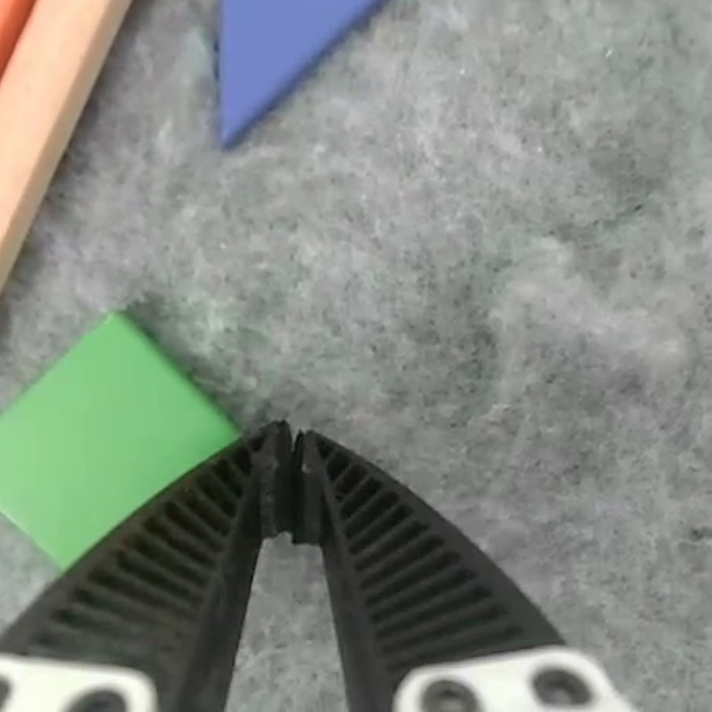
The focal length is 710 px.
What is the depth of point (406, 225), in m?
0.127
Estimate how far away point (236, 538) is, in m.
0.097
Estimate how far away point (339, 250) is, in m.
0.126
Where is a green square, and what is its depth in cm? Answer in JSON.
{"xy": [90, 454], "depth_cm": 11.2}
